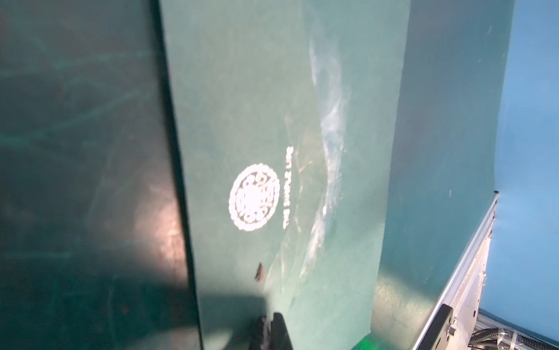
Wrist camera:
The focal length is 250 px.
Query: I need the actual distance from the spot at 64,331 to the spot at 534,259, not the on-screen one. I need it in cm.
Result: 60.8
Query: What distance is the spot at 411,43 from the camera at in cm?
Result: 12.6
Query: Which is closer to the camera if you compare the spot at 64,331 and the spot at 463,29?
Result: spot at 64,331
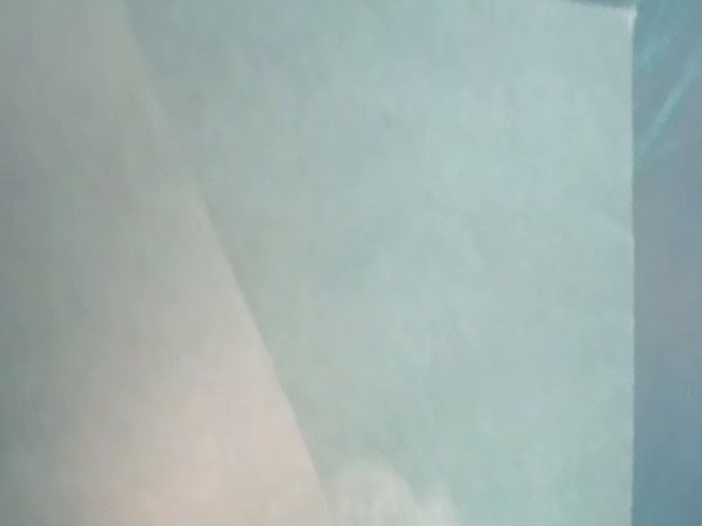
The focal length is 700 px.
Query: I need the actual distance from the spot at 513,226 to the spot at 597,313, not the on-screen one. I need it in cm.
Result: 2.8
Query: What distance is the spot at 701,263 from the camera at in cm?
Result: 14.2
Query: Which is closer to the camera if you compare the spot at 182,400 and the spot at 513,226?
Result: spot at 182,400
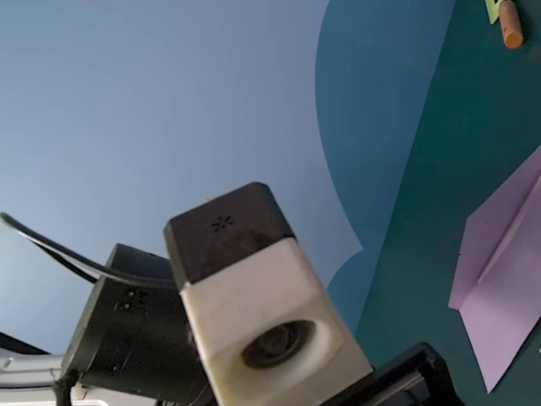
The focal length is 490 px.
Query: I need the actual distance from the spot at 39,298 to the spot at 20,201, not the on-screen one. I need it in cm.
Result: 12.7
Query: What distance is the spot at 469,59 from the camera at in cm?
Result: 67.1
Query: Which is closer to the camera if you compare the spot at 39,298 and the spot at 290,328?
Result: spot at 290,328
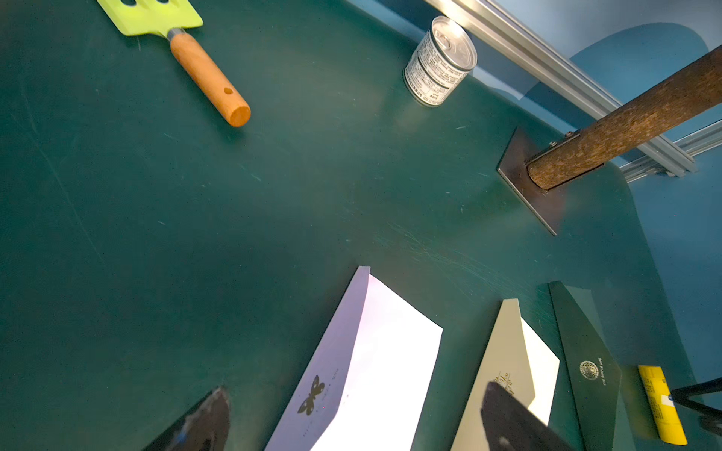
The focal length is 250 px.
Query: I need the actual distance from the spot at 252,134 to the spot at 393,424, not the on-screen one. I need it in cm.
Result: 26.8
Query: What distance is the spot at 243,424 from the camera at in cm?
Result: 17.0
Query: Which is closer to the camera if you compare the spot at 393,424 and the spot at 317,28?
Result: spot at 393,424
